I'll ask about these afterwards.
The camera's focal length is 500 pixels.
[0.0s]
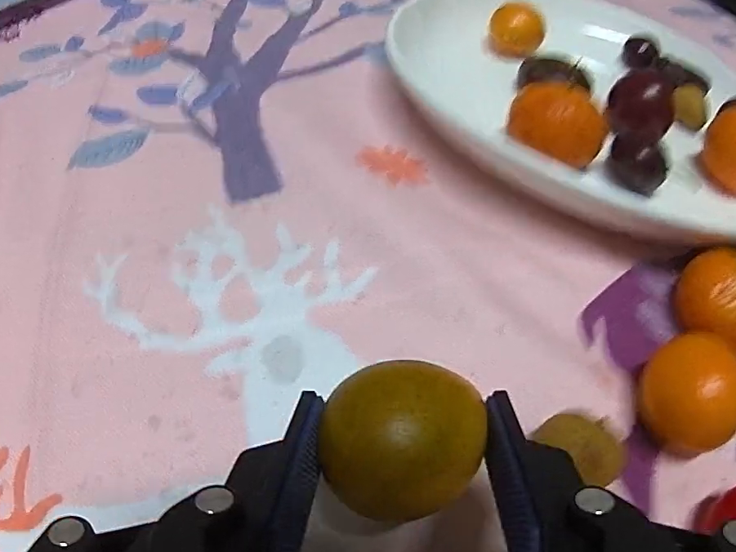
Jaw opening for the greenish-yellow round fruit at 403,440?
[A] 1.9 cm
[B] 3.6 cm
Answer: B
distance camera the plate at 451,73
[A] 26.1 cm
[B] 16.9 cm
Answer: A
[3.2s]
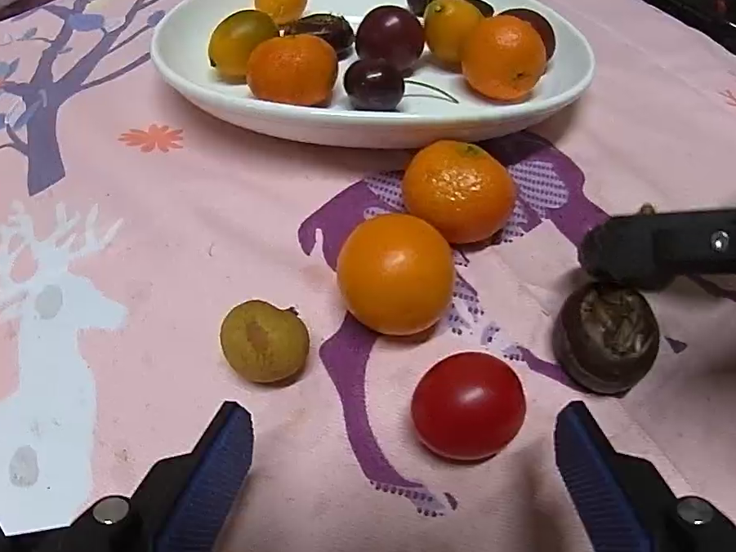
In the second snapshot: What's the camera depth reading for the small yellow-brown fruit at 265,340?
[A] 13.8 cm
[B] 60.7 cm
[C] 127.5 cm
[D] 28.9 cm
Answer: A
